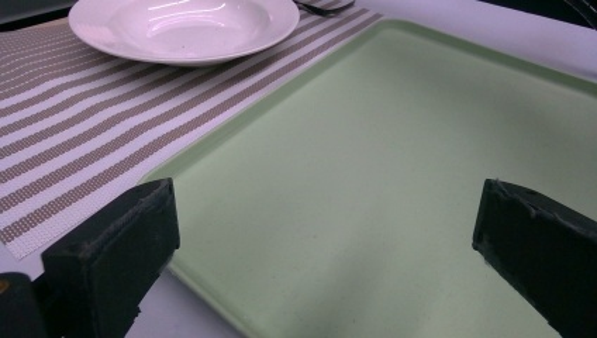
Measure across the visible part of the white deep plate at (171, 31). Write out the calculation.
Physical span: about 18.3 cm
Edges: (75, 33), (290, 33)
Span in pixels = 290 - 75 = 215 px
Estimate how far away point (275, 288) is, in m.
0.152
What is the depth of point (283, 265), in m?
0.161
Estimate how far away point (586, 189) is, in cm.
21.5
